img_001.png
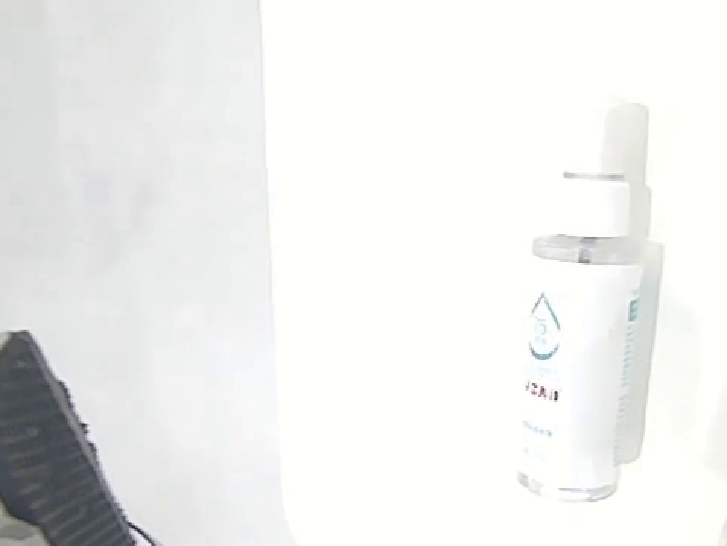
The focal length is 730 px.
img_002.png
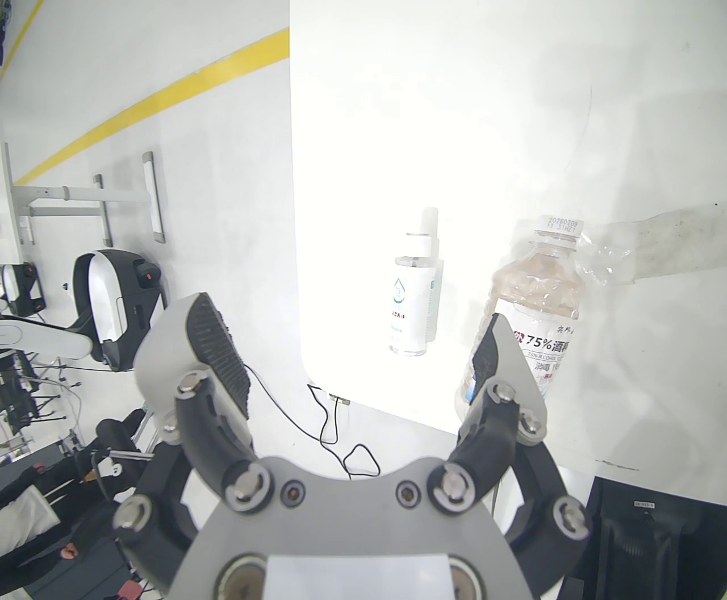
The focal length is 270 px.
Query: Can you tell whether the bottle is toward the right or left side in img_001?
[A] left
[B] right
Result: B
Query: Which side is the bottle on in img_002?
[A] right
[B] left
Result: A
